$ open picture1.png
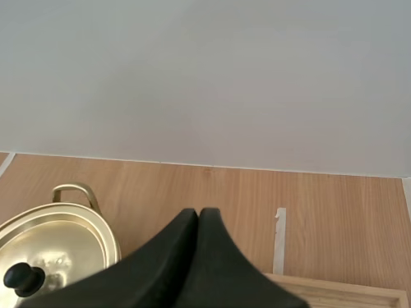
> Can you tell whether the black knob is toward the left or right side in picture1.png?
left
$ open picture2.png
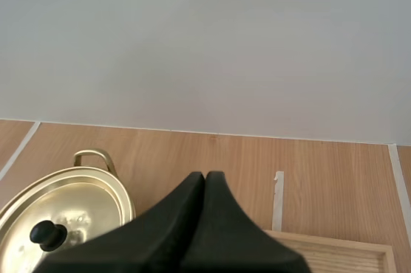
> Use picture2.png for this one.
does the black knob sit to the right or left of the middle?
left
